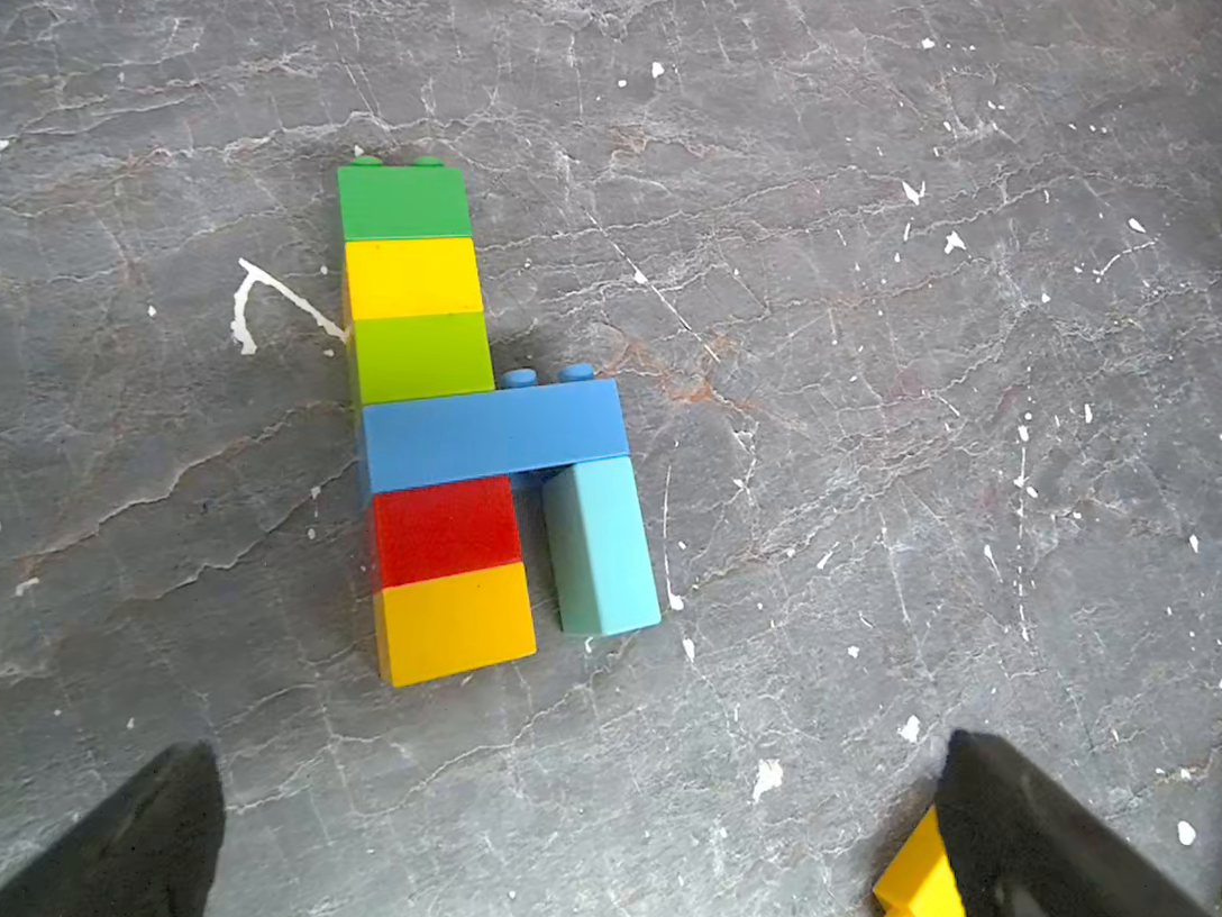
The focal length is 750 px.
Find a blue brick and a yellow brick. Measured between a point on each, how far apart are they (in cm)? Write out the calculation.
Blue brick: at (520, 430), depth ≈ 18.1 cm
Yellow brick: at (400, 275), depth ≈ 18.3 cm
Gap in the image plane ≈ 4.6 cm
Depth gap = 18.3 - 18.1 = 0.2 cm
Total distance = sqrt(gap in the image plane^2 + depth gap^2) = sqrt(4.6^2 + 0.2^2) = 4.6 cm
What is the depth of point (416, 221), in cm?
18.9
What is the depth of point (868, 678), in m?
0.228
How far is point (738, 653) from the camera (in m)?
0.217
